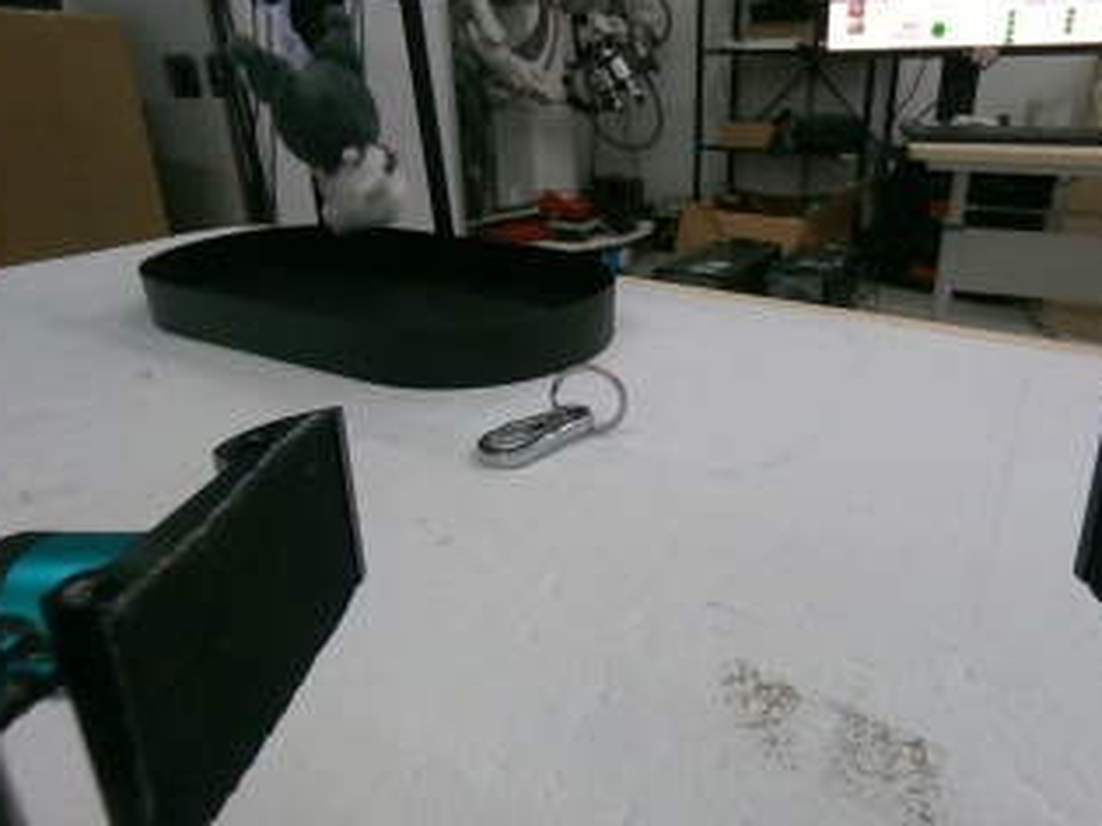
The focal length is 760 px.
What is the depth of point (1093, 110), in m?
1.561
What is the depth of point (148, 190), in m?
1.966
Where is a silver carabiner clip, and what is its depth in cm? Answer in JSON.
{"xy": [526, 439], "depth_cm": 28.2}
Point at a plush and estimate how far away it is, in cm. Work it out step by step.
Pixel: (320, 99)
Endpoints: (283, 140), (375, 106)
Apparent size = √((375 - 283)² + (140 - 106)²) = 98 px
Actual size ≈ 5.9 cm
Depth = focal length · actual size / apparent size = 760 · 5.9 / 98 = 45.8 cm
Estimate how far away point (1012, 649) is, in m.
0.188
